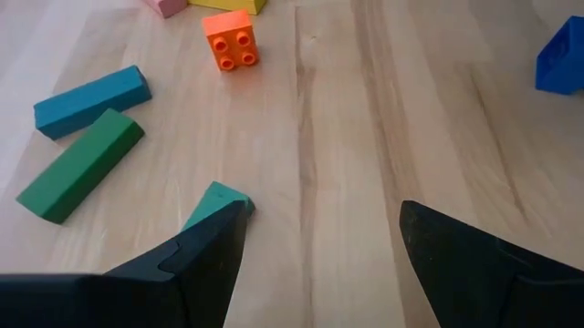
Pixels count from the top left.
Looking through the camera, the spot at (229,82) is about 214 millimetres away.
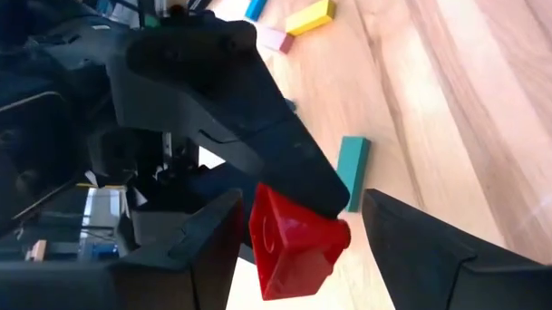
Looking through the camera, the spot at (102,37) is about 126 millimetres away.
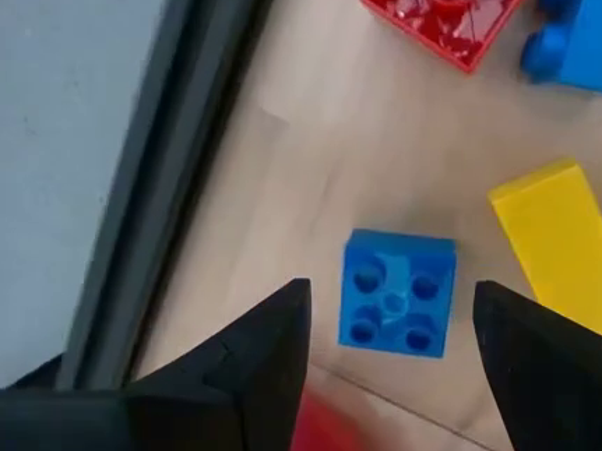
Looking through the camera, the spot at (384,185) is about 136 millimetres away.
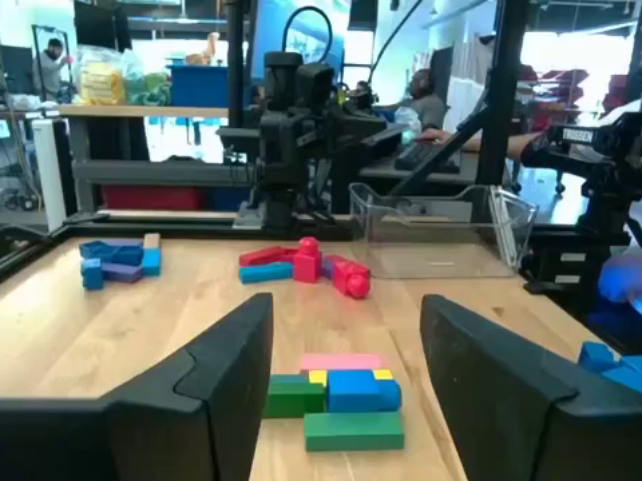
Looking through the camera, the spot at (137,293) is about 539 millimetres away.
